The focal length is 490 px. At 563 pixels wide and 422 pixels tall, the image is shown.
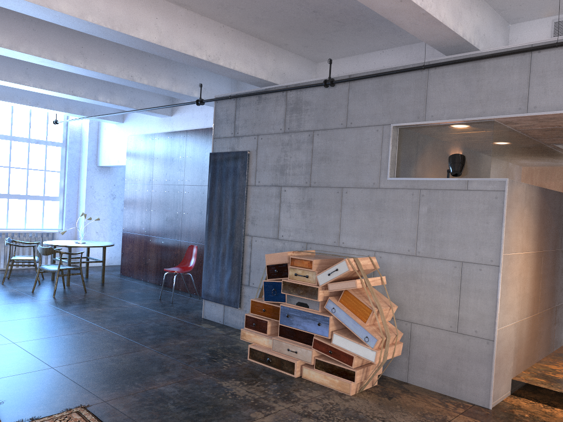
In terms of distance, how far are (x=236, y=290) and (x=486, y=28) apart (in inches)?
177

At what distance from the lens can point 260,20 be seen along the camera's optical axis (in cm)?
580

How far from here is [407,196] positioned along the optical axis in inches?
202

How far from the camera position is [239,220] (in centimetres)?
684

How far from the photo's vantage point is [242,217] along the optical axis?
6.81 m

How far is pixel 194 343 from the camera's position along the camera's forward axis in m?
6.04

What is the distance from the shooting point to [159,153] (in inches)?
399

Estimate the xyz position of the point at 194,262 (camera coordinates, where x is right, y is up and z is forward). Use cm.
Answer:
(-193, -74, 871)

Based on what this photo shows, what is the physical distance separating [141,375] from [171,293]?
448cm

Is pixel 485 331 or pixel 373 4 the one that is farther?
pixel 485 331

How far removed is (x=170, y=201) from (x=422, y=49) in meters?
5.82

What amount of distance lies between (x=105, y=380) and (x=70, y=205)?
335 inches

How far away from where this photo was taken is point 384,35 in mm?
6078

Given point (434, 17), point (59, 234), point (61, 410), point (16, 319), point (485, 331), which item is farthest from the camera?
point (59, 234)

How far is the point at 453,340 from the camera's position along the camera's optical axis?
4770 millimetres

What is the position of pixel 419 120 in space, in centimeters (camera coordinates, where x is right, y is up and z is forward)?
(122, 105, 506)

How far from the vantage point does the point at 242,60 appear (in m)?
6.28

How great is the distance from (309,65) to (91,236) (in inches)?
302

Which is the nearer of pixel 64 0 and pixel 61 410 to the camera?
pixel 61 410

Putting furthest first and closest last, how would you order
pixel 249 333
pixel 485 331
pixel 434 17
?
pixel 249 333
pixel 485 331
pixel 434 17

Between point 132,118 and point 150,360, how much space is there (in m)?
7.13

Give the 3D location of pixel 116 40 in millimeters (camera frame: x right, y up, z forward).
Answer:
(-2033, 1981, 5317)

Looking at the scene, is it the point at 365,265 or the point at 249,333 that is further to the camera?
the point at 249,333
